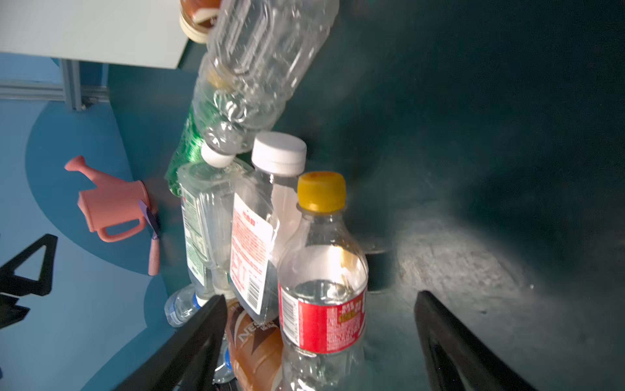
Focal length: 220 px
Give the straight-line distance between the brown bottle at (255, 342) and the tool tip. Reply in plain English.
Distance from the fingertips to the brown bottle at (255, 342): 7.1 in.

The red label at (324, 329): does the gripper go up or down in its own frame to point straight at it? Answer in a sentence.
You'd move down.

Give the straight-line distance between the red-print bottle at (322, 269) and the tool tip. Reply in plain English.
Distance from the fingertips to the red-print bottle at (322, 269): 1.4 in.

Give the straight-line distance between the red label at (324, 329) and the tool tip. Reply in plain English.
Distance from the fingertips to the red label at (324, 329): 1.7 in.

